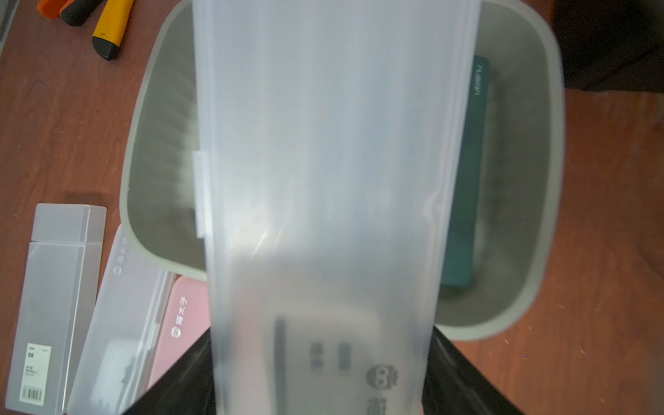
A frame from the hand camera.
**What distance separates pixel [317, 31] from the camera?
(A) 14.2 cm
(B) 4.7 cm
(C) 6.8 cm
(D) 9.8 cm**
C

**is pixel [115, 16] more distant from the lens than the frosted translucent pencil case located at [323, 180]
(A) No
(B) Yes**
B

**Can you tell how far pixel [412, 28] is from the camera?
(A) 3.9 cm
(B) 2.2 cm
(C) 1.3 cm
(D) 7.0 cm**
D

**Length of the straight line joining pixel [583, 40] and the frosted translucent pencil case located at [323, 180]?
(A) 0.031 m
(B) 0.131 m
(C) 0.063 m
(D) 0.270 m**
D

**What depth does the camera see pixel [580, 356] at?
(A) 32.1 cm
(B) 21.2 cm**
B

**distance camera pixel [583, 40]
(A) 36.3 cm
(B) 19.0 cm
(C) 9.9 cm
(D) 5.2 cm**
B

